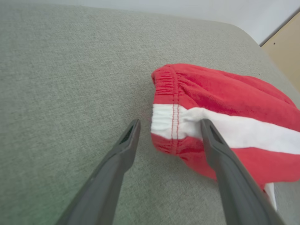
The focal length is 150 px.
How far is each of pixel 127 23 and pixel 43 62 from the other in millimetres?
132

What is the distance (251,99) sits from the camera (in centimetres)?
11.8

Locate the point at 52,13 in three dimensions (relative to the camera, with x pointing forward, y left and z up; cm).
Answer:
(17.7, 11.1, 11.3)

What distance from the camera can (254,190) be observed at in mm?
54

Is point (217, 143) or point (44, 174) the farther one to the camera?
point (44, 174)

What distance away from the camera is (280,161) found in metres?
0.114

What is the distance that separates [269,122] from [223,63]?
0.172 m

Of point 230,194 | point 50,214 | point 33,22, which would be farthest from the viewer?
point 33,22

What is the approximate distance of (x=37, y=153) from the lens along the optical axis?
0.102m

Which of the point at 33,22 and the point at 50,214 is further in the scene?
the point at 33,22

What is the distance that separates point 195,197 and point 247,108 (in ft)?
0.282

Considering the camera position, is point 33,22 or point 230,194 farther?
point 33,22

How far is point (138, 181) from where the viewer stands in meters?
0.115

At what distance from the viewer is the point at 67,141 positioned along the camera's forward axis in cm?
11.1

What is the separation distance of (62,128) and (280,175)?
172 millimetres

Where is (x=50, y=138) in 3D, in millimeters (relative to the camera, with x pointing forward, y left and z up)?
(109, 66, -17)

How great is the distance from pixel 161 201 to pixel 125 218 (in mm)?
28

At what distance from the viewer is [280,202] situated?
16.7 centimetres

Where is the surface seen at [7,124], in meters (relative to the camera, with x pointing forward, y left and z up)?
(0.104, 0.090, -0.007)

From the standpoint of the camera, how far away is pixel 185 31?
0.276m

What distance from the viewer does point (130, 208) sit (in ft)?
0.345

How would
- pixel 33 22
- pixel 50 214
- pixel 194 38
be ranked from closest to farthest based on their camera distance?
pixel 50 214
pixel 33 22
pixel 194 38

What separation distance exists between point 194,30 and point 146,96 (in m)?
0.223
